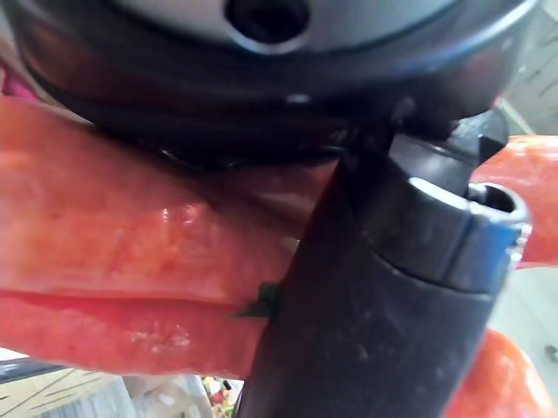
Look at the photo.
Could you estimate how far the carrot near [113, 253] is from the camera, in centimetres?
About 6 centimetres from the camera.
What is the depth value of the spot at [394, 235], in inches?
2 inches or so.
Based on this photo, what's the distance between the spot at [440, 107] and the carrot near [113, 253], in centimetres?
About 8 centimetres apart.
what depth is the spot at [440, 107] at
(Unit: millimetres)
Around 55 millimetres.
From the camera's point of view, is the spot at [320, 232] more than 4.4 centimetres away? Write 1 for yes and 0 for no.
1
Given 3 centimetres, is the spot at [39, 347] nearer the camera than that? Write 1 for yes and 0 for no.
0
